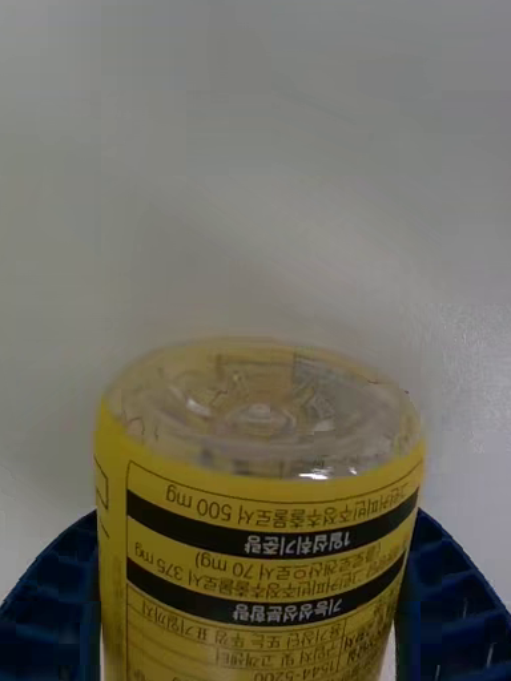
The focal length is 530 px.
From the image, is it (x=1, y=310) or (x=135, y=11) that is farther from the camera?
(x=1, y=310)

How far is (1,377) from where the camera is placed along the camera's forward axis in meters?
0.147

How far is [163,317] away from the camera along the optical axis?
134 millimetres

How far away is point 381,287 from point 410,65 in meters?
0.047

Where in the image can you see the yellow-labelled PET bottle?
(258, 518)

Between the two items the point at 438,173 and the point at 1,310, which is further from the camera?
the point at 1,310

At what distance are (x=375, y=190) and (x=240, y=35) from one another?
0.044 meters

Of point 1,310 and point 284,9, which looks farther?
point 1,310

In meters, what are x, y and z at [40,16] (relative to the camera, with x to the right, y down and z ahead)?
(-0.049, -0.073, 0.117)

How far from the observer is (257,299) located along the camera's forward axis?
12.9 centimetres

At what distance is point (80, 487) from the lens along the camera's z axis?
154 millimetres

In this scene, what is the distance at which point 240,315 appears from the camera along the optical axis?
13.1 centimetres

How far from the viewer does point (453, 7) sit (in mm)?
105

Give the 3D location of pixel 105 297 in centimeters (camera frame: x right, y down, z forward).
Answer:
(-3.9, -1.1, 13.5)

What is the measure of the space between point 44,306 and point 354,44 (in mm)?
98

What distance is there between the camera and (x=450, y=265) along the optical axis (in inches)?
4.70

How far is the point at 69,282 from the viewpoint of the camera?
0.443 feet

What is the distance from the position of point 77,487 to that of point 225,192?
96mm
